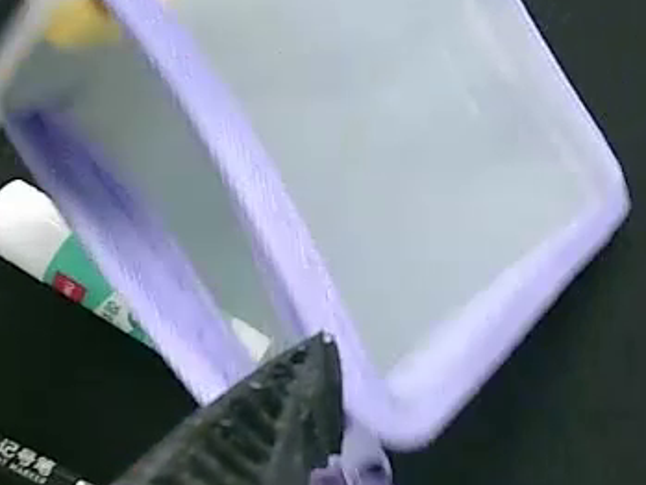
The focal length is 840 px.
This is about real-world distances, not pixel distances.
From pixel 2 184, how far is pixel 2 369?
0.055 metres

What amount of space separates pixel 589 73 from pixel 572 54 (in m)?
0.010

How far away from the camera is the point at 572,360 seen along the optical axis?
0.281m

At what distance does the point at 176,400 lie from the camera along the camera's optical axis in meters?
0.245

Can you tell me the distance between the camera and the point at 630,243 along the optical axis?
12.05 inches

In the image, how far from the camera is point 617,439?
0.897ft

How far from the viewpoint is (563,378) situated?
0.277m

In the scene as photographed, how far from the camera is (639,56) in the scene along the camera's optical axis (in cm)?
34.5

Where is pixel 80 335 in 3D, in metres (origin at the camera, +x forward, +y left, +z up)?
(0.246, 0.067, -0.026)

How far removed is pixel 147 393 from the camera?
24.4 cm

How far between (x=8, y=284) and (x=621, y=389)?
197 mm

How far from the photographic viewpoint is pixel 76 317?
247mm

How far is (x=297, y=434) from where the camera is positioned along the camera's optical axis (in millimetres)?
107

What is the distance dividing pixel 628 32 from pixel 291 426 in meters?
0.299

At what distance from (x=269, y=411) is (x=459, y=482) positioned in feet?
0.536

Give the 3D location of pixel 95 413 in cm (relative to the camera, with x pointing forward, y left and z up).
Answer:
(23.9, 6.2, -4.7)

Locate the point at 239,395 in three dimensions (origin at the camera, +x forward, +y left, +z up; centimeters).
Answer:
(10.9, 1.1, -1.9)
